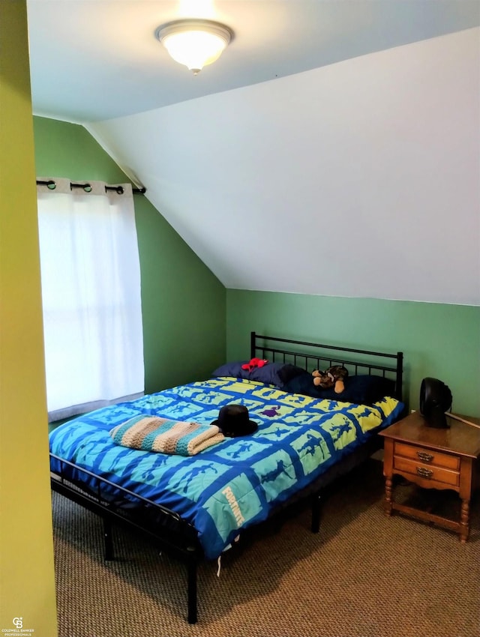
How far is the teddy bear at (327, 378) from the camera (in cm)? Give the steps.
Endpoints: (311, 374), (348, 374)
Physical size ≈ 29.1 cm
Size in pixels = 348 - 311 = 37 px
Focal length ≈ 510 px
Depth = focal length × physical size / size in pixels = 510 × 29.1 / 37 = 401.1 cm
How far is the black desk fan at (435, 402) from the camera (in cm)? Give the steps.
Endpoints: (436, 378), (436, 428)
Physical size ≈ 32.6 cm
Size in pixels = 428 - 378 = 50 px
Depth = focal length × physical size / size in pixels = 510 × 32.6 / 50 = 332.5 cm
